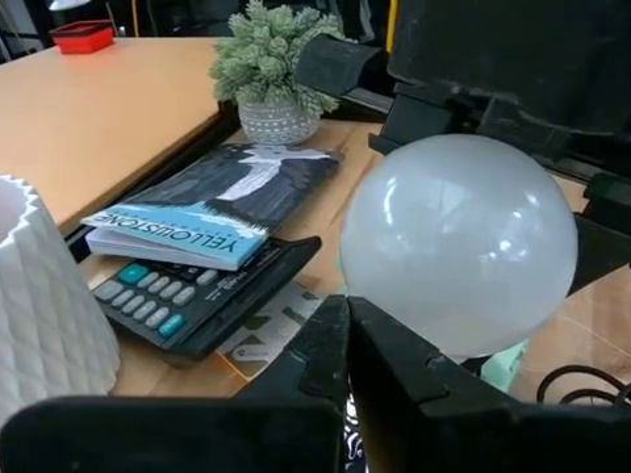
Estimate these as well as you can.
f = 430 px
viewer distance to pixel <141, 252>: 314 mm
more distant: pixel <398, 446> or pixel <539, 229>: pixel <539, 229>
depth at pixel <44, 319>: 191 mm
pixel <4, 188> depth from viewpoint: 218 mm
